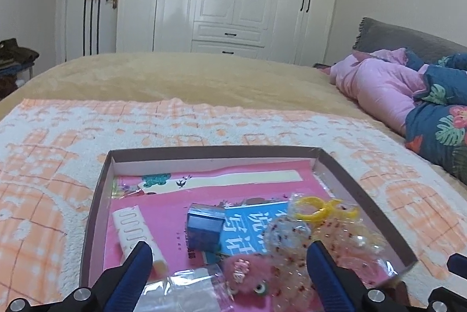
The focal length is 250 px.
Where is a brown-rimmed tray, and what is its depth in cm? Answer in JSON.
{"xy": [93, 217], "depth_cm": 19.3}
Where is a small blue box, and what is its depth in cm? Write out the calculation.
Location: (202, 227)
Endpoints: (186, 225), (222, 231)
Apparent span = √((222 - 186)² + (231 - 225)²) = 36 px
Real span ≈ 2.9 cm
Distance = focal length · real span / apparent span = 250 · 2.9 / 36 = 20.1 cm
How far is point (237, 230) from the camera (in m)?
0.244
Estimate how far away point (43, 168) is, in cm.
27.4
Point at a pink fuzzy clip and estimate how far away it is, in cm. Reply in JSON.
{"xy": [248, 276], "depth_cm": 17.6}
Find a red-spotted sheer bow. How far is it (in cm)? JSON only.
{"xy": [289, 244], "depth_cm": 19.8}
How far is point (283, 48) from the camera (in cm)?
240.3
